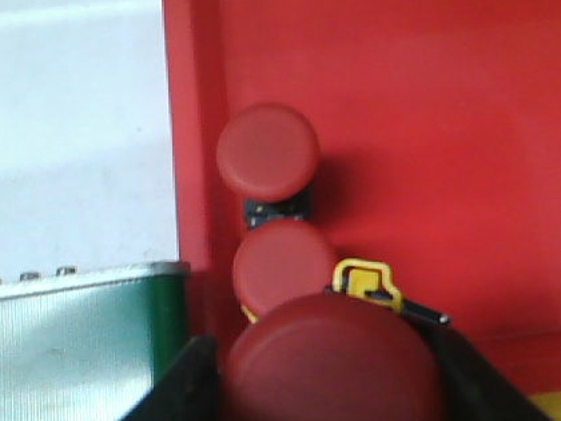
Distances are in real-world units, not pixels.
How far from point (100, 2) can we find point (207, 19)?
0.07m

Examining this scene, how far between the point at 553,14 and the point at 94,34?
9.39 inches

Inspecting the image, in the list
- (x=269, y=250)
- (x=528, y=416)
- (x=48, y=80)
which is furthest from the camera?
(x=48, y=80)

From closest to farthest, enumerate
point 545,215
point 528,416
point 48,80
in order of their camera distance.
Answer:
point 528,416, point 545,215, point 48,80

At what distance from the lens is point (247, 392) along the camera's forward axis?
10.3 cm

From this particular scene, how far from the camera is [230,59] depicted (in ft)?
1.11

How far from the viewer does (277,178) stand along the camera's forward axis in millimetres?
242

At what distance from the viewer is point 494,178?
31.3 cm

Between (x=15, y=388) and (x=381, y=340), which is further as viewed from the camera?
(x=15, y=388)

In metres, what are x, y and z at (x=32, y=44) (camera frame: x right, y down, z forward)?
(-0.128, -0.086, 0.351)

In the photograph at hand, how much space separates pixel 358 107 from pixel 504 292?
0.11 m

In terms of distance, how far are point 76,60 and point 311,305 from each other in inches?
11.05

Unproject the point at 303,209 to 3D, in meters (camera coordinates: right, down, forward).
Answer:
(0.010, -0.001, 0.278)

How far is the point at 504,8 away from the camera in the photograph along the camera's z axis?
335 millimetres

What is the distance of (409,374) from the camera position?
10.0 cm

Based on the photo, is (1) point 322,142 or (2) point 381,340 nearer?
(2) point 381,340

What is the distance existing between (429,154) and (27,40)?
0.707 ft

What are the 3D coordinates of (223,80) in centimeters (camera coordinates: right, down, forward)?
(-2.8, -6.5, 33.3)

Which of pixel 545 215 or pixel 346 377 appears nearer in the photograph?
pixel 346 377

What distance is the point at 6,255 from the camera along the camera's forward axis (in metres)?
0.32

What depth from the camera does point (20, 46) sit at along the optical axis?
1.154 ft

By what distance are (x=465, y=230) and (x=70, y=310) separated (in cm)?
17.7

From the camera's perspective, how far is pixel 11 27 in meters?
0.35
